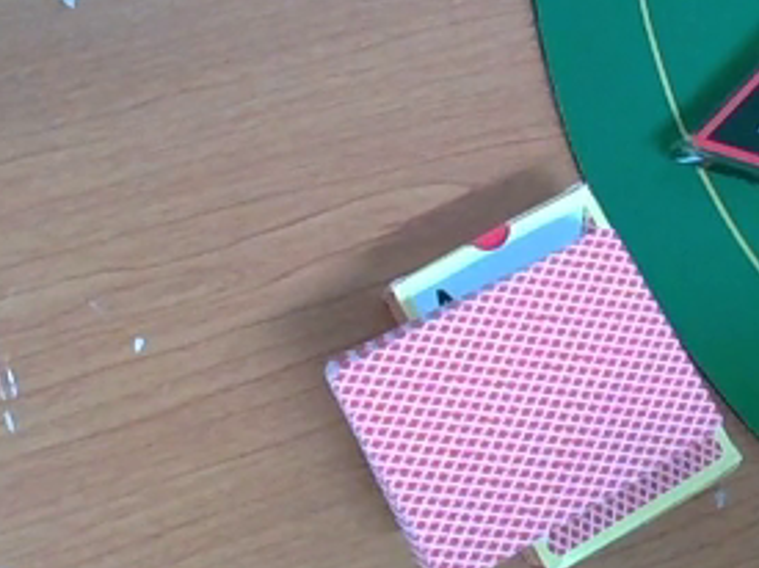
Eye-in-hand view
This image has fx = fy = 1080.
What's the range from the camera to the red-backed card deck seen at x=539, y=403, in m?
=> It's 0.288 metres away.
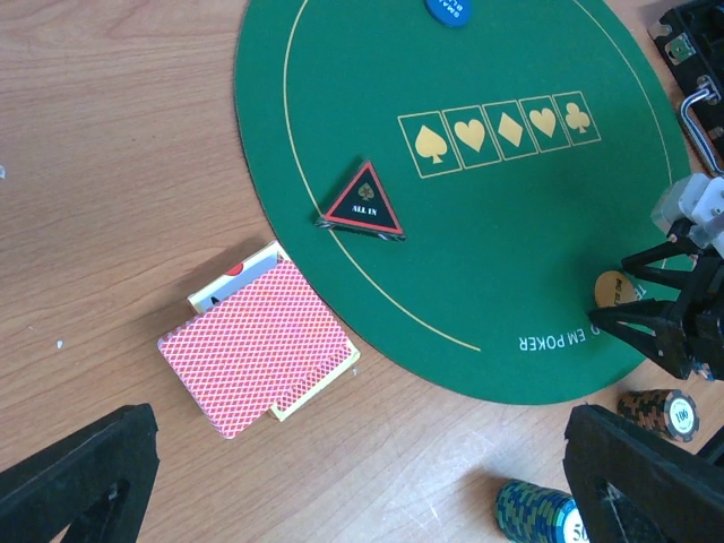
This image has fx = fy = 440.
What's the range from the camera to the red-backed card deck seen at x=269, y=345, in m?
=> It's 0.255 metres away.
